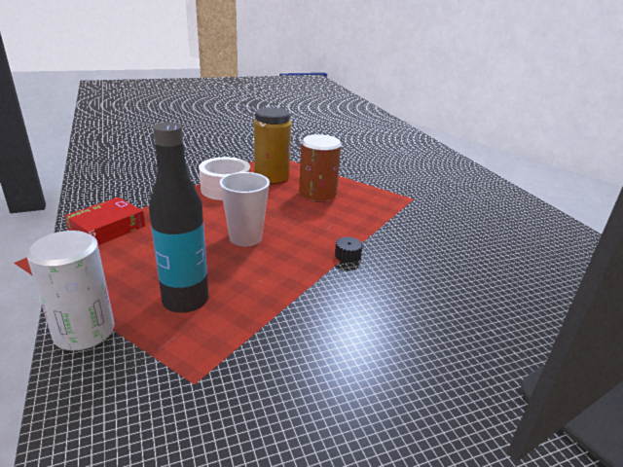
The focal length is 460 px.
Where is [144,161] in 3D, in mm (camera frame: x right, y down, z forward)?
(-362, -157, 998)

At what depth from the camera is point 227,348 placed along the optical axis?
1.743 ft

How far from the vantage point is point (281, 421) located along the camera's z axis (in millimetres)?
452

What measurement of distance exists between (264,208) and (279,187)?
221mm

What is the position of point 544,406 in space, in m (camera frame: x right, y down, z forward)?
(0.139, 0.103, 0.274)

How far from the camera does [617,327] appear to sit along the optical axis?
0.283 meters

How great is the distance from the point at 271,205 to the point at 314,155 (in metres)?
0.123

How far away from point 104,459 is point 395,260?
46.6cm

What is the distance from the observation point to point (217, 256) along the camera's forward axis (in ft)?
2.278

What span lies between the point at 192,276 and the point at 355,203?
1.326 feet

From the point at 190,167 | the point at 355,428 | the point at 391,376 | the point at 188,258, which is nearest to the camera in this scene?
the point at 355,428

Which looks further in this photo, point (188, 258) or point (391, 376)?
point (188, 258)

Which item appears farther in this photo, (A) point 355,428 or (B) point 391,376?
(B) point 391,376

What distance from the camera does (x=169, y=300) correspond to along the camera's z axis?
57.2cm

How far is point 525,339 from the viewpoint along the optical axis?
57.4cm

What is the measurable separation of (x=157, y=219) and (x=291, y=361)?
22.0 cm

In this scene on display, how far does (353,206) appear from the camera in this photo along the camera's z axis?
2.830 feet

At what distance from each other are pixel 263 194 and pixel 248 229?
61 mm

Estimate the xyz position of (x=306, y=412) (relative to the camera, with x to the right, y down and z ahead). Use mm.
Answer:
(-5, 180, 463)

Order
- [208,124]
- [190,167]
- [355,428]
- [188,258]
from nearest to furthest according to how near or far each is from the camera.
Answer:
[355,428], [188,258], [190,167], [208,124]

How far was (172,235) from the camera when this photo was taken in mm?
523

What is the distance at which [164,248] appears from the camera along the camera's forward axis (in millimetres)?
533

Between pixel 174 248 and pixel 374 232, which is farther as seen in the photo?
pixel 374 232
